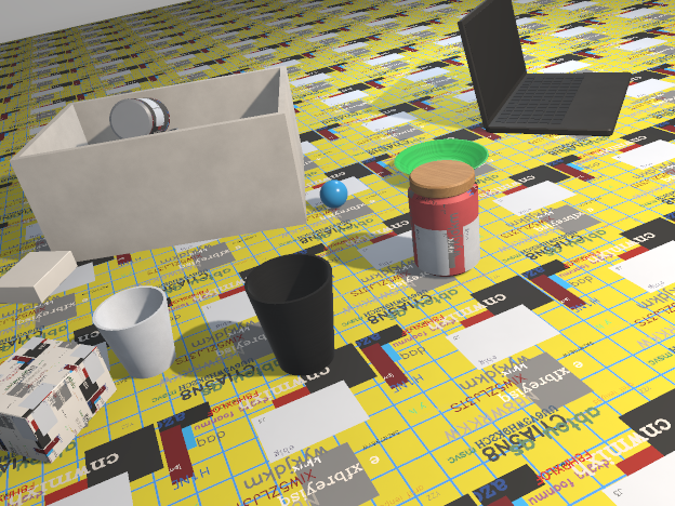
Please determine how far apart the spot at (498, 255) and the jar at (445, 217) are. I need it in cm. 11.4
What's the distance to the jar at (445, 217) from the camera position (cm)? 68.3
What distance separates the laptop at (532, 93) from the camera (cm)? 119.0
